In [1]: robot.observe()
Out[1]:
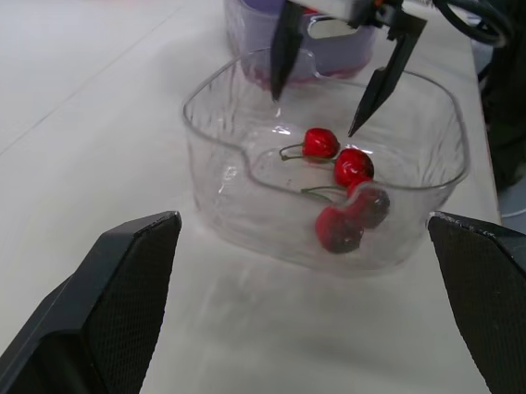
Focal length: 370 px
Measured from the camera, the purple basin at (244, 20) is 33.3 centimetres away.
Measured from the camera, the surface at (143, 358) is 7.4 centimetres away.
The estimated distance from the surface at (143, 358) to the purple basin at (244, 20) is 32.3 centimetres.
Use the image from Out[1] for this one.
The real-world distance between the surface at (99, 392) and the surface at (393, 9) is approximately 21.8 centimetres.
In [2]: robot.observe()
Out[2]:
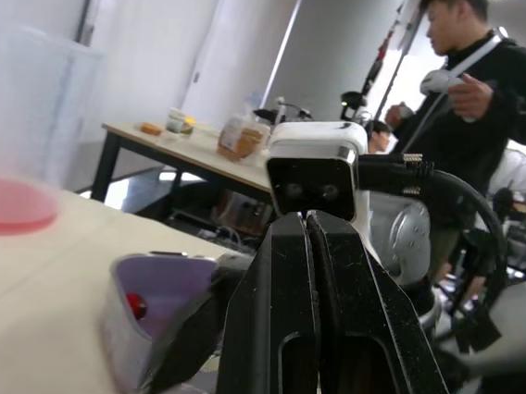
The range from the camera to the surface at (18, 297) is 38.8 centimetres.
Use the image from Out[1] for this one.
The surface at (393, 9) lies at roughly 20.0 centimetres from the camera.
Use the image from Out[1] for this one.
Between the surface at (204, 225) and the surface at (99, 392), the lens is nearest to the surface at (99, 392).
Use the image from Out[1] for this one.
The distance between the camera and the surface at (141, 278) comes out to 7.4 centimetres.
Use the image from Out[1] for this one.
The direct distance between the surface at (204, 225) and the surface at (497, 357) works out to 20.2 centimetres.
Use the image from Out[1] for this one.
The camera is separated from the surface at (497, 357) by 6.9 centimetres.
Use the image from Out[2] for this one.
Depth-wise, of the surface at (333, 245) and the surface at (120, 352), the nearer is the surface at (333, 245).
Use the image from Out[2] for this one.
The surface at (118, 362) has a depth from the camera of 31.8 centimetres.
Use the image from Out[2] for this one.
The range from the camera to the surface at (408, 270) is 29.9 centimetres.
